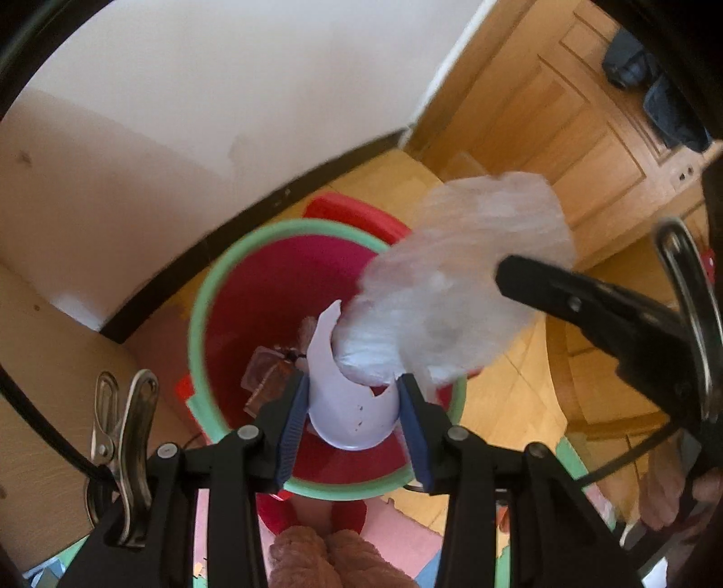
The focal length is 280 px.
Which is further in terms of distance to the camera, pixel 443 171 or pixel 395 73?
pixel 443 171

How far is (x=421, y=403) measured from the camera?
99mm

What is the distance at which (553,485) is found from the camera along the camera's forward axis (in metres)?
0.051

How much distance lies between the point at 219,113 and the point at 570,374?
1410 millimetres

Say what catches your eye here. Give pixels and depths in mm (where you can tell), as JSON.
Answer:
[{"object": "red bin", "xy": [270, 289]}, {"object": "torn paper cup", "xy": [348, 407], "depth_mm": 116}]

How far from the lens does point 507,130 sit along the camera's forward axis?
781 millimetres

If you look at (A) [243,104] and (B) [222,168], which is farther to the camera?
(B) [222,168]

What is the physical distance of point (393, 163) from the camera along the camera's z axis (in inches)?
42.98

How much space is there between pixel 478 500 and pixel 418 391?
0.058 metres

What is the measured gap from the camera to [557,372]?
37.38 inches

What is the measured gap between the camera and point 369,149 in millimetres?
958

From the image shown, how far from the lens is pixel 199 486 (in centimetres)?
6.5

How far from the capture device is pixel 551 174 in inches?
30.23

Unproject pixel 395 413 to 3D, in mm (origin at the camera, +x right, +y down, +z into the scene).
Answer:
(19, 46, 115)

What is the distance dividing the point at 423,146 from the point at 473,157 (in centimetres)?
24.6

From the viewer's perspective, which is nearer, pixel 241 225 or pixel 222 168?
pixel 222 168

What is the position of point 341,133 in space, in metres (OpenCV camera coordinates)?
(-0.028, -0.535, 0.727)

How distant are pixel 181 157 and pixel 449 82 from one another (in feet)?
3.333
